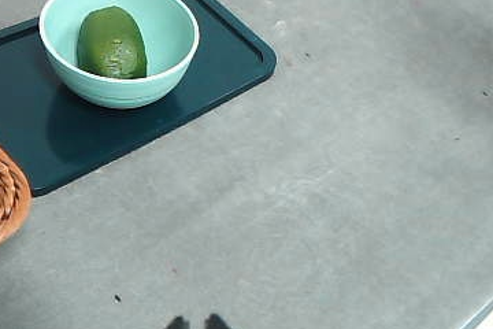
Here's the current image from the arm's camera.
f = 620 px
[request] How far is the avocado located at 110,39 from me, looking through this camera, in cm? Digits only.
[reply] 47.6
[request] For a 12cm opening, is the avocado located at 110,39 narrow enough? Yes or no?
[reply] yes
